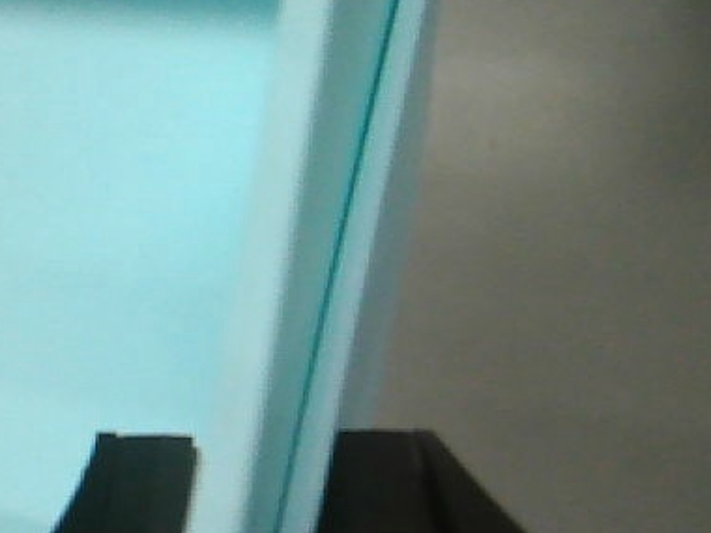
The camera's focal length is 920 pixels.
distance from camera to point (x=612, y=251) - 1.46 m
point (x=472, y=513) ↔ point (x=612, y=251) distance - 1.42 m
point (x=315, y=346) depth estimate - 0.13 m
camera-to-point (x=330, y=70) distance - 0.12 m
nearer to lens (point (x=472, y=513) / point (x=623, y=238)) - Point (x=472, y=513)
Distance (point (x=330, y=70), point (x=457, y=429)) - 1.28 m
point (x=457, y=429) depth value - 1.36 m
distance from camera to point (x=588, y=410) - 1.28 m
